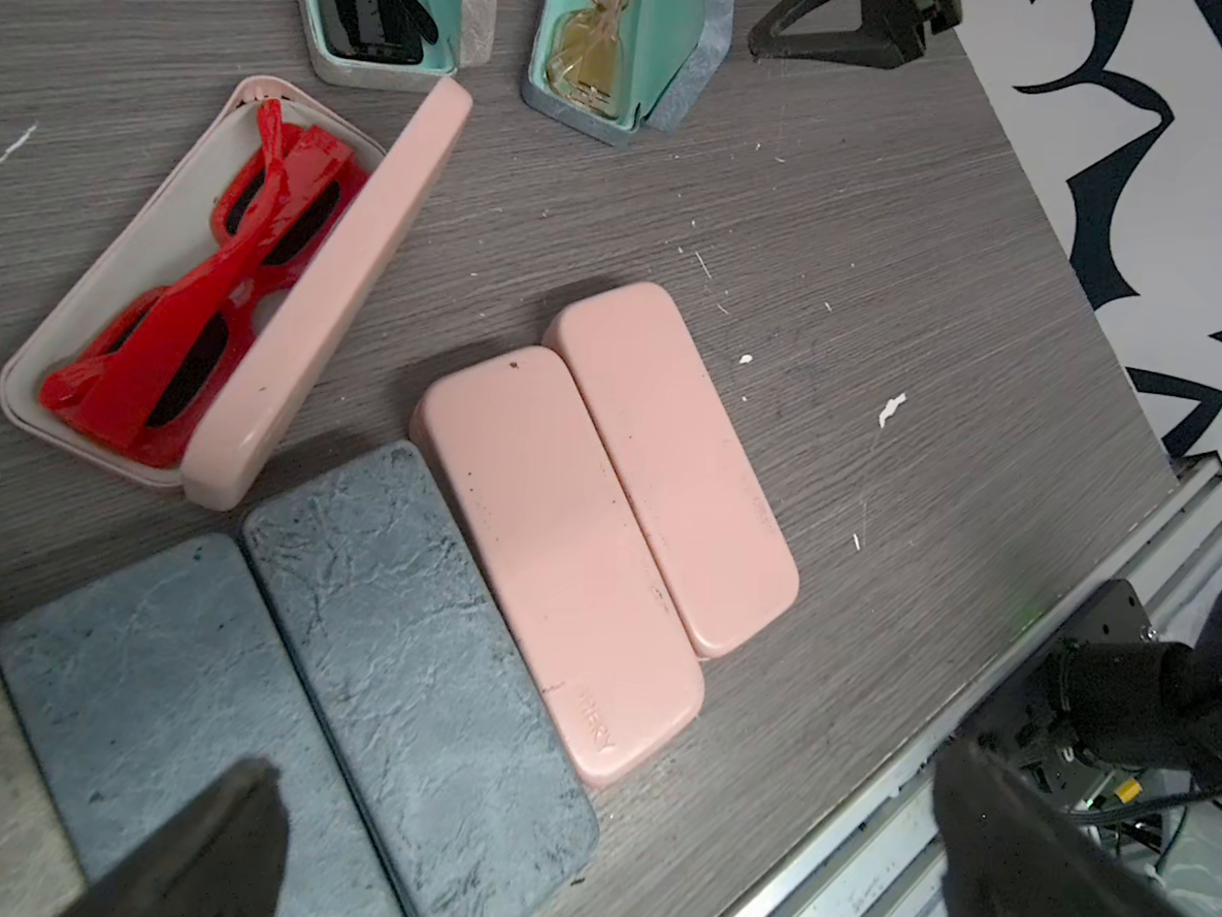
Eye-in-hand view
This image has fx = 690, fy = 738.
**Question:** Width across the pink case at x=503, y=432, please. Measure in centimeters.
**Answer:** The width across the pink case at x=503, y=432 works out to 6.6 centimetres.

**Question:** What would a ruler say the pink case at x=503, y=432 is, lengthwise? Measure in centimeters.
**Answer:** From one end to the other, the pink case at x=503, y=432 is roughly 16.2 centimetres.

